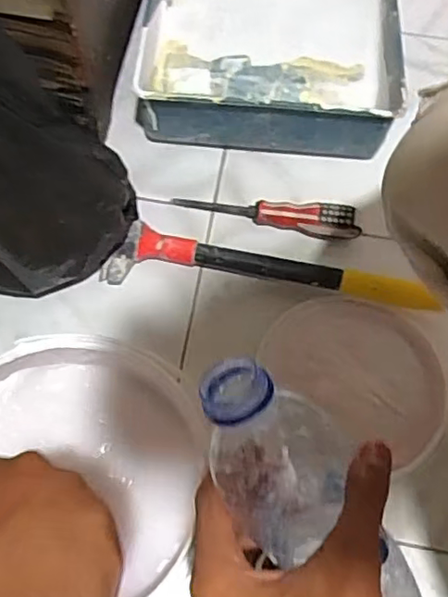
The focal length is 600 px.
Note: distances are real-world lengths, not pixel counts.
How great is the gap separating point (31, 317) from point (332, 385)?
0.305 m

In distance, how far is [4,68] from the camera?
467mm

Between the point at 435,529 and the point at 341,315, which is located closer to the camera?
the point at 435,529

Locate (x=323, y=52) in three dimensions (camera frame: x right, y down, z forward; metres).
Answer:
(0.117, -0.294, 0.725)

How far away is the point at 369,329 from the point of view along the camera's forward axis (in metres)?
0.591

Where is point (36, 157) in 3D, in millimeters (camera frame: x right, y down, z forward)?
(-157, -117, 492)

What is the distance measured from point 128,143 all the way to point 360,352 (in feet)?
1.243

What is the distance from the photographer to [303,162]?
687 mm

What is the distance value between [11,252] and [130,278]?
0.132 m

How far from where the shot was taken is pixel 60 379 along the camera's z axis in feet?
1.380

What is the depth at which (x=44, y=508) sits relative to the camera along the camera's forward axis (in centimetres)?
23.9

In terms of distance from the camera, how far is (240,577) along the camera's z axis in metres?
0.249

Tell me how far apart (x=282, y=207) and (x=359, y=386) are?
0.197 m

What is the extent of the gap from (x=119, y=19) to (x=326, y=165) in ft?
0.893

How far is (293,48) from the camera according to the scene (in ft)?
2.398

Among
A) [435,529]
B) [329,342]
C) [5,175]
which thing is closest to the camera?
[5,175]

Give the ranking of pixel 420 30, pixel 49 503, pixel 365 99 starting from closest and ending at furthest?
pixel 49 503
pixel 365 99
pixel 420 30

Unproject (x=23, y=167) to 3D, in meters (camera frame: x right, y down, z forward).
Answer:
(-0.165, -0.107, 0.481)

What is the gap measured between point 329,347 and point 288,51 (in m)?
0.376

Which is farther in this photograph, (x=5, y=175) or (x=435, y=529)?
(x=435, y=529)

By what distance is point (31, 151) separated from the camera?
489mm

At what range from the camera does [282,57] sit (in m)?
0.724

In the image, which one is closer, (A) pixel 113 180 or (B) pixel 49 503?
(B) pixel 49 503
